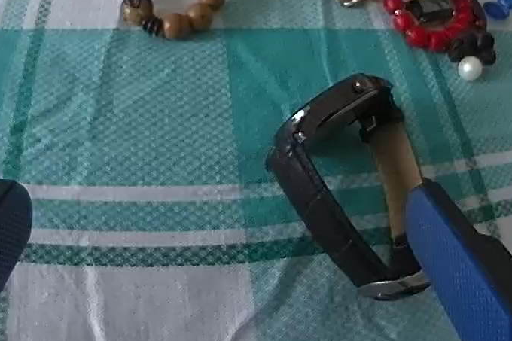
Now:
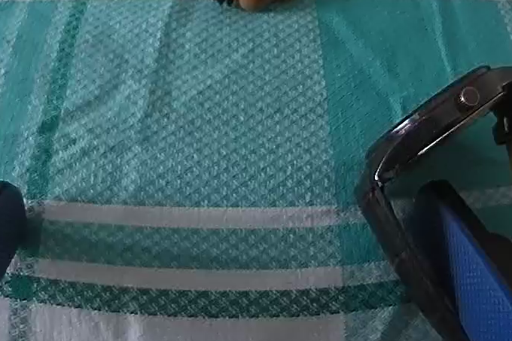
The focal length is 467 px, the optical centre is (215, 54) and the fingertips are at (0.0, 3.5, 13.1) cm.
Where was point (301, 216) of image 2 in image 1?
[213, 192]
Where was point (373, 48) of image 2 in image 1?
[269, 68]
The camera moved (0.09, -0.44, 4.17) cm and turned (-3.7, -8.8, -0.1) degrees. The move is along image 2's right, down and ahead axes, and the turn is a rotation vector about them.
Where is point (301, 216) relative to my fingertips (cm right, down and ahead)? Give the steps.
In image 1: (213, 192)
Lens distortion: small
Corrected for the turn = (213, 192) rotated by (3.7, 8.8, 0.1) degrees = (284, 161)
Parallax in y = 161 - 216 = -55 px
Pixels from centre = 161 - 54 = 107 px
Depth = (focal length * move down - pixels from centre * move ahead) / parallax = (467 * (-0.44) - 107 * 4.17) / (-55) = (-205.48 - 446.19) / (-55) = -651.67 / (-55) = 11.8 cm
Right of the camera: about 2.3 cm
Down from the camera: about 4.4 cm
Offset = (right, down, depth) - fingertips = (2.3, 4.4, 11.8) - (0.0, 3.5, 13.1) = (2.3, 0.9, -1.3) cm
Between the fingers? maybe
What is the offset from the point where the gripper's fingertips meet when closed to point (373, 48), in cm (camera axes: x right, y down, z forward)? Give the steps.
In image 1: (269, 68)
Lens distortion: too large to triangulate
Depth by eye: about 13.9 cm
Right of the camera: about 4.9 cm
Down from the camera: about -0.2 cm
Offset = (right, down, depth) - fingertips = (4.9, -0.2, 13.9) - (0.0, 3.5, 13.1) = (4.9, -3.7, 0.8) cm
Between the fingers? no
